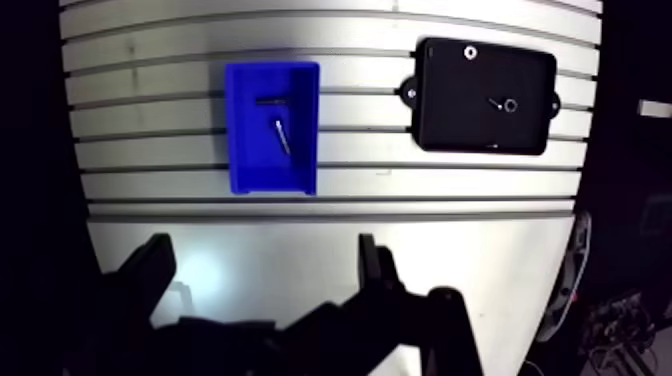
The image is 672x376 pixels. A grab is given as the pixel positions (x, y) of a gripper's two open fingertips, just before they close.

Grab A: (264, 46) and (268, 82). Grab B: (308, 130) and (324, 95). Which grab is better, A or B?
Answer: A

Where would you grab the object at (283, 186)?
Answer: [[224, 130], [248, 130]]

